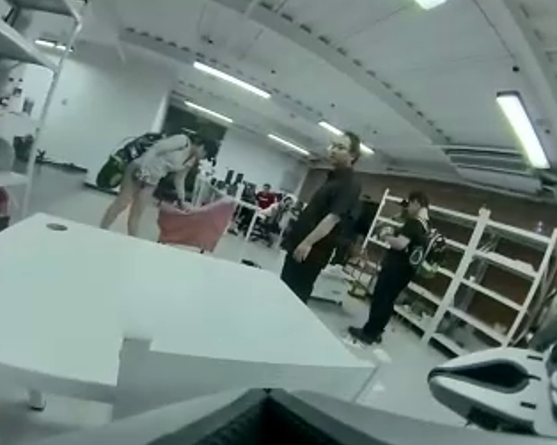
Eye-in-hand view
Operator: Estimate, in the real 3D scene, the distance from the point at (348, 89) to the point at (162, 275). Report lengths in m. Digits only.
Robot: 3.82
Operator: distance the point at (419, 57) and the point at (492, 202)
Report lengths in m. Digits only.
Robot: 2.48
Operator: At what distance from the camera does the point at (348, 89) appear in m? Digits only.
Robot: 3.60
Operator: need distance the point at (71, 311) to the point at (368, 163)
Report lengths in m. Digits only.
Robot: 5.81
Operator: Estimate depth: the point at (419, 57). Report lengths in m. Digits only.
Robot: 2.37
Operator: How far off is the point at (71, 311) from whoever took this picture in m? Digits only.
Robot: 0.34
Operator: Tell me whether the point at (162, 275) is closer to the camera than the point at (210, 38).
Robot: Yep
